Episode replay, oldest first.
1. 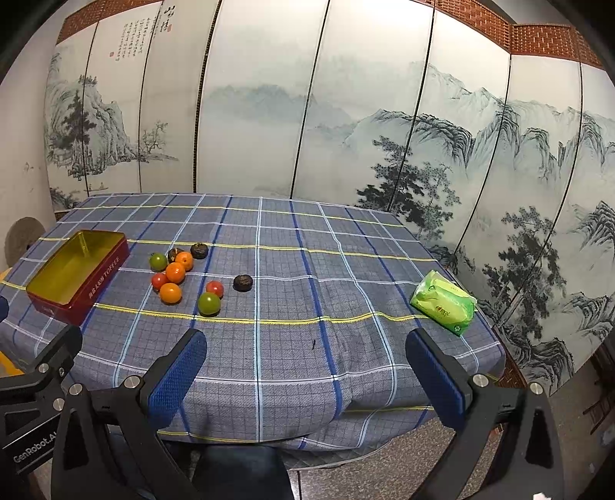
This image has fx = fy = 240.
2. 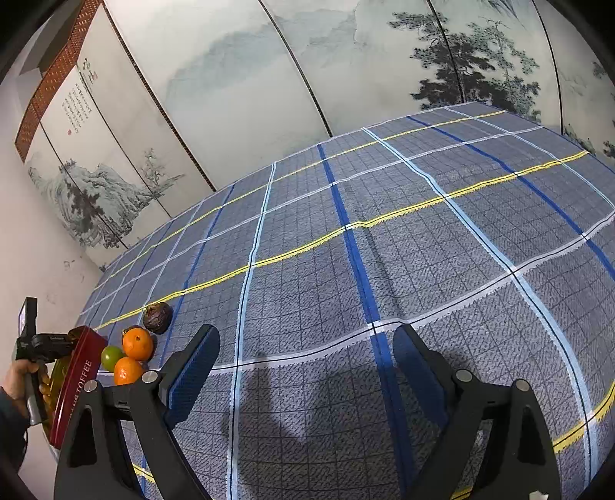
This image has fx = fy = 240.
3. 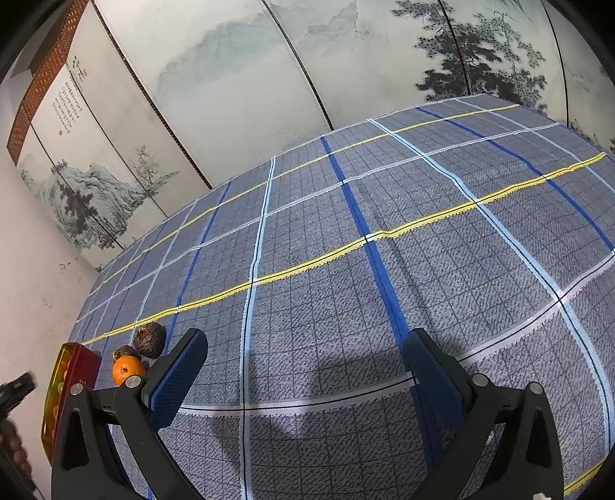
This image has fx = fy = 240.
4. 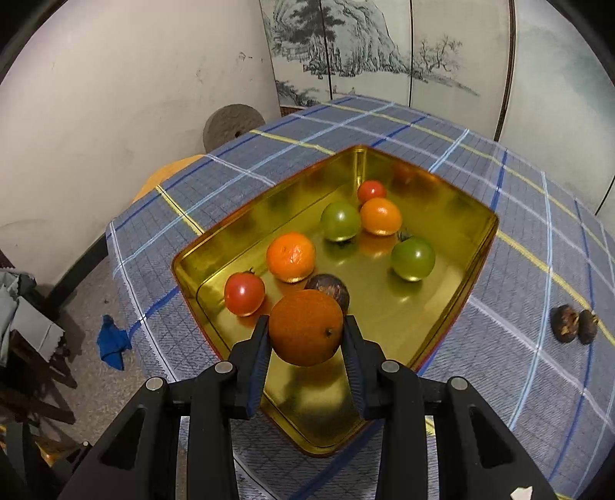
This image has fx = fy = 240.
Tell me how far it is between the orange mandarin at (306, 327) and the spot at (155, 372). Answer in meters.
around 0.158 metres

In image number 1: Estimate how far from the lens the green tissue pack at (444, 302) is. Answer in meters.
around 0.411 metres

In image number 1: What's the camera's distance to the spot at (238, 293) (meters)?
around 0.415 metres

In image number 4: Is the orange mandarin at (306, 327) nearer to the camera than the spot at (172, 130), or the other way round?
the orange mandarin at (306, 327)

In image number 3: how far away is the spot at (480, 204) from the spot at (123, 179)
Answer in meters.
around 1.428 metres

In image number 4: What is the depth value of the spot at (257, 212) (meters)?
around 0.208 metres

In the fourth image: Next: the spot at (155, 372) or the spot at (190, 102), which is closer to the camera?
the spot at (155, 372)

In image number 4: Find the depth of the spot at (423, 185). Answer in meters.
around 0.216 metres

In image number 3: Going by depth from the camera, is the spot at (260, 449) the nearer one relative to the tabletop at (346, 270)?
yep

